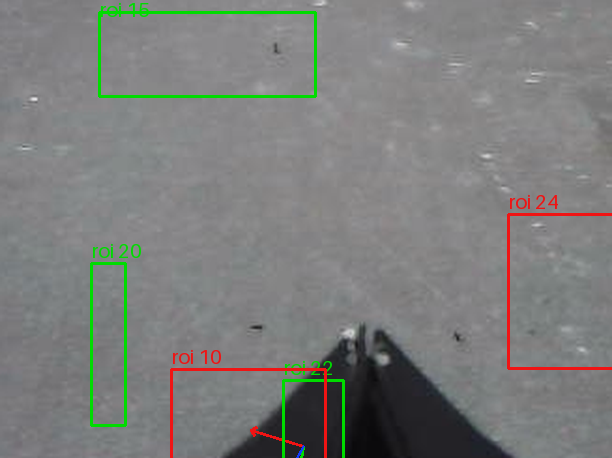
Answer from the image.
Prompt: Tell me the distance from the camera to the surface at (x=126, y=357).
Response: 29.5 cm.

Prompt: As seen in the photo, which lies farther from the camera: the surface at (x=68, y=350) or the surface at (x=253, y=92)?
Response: The surface at (x=253, y=92).

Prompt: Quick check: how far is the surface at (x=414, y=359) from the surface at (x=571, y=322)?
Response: 6.5 cm.

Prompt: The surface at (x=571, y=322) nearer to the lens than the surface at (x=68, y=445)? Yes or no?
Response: No.

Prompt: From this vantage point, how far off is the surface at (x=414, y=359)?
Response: 29.5 cm.

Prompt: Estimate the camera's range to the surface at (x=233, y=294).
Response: 32.2 cm.

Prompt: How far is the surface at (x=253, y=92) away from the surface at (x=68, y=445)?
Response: 23.9 cm.

